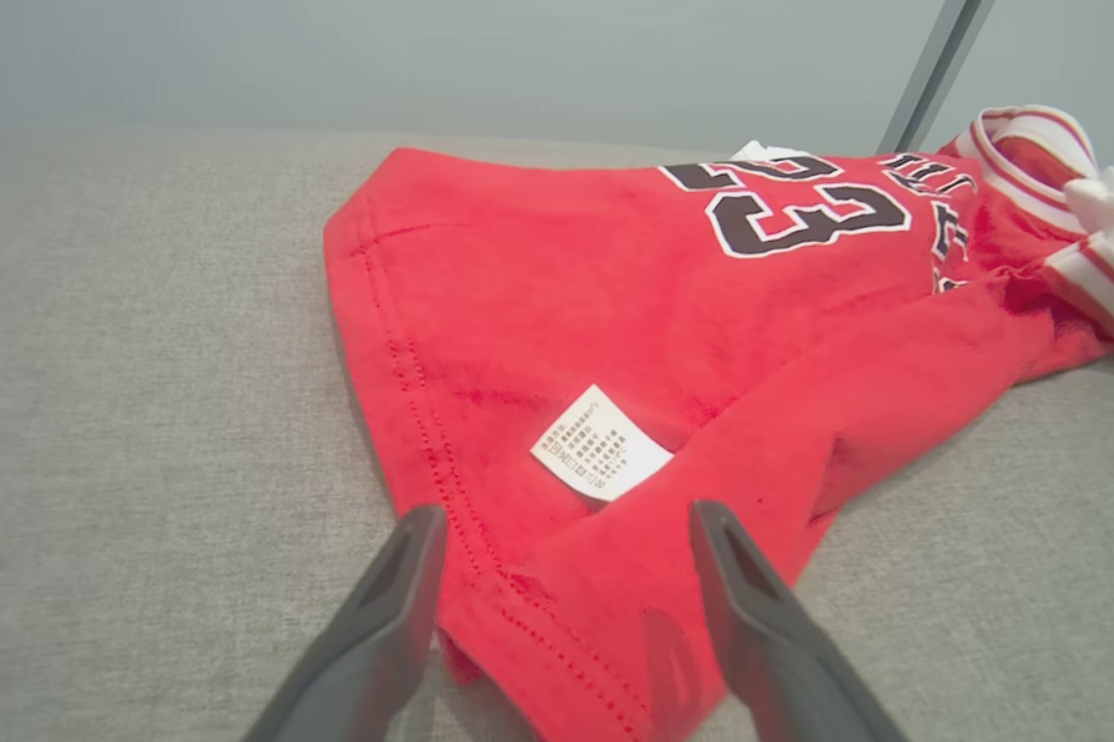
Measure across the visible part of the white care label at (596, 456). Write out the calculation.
True span ~ 2.5 cm
Edge pixels: (569, 487), (630, 420)
Apparent span = sqrt((630 - 569)**2 + (487 - 420)**2) = 91 px
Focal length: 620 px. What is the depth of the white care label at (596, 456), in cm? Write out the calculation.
Depth = focal length * true span / apparent span = 620 * 2.5 / 91 = 17.0 cm
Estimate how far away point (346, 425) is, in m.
0.170
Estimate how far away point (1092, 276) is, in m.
0.230
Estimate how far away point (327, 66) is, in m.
0.568
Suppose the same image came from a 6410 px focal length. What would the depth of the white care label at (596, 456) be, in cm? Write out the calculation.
Depth = focal length * true span / apparent span = 6410 * 2.5 / 91 = 176.1 cm
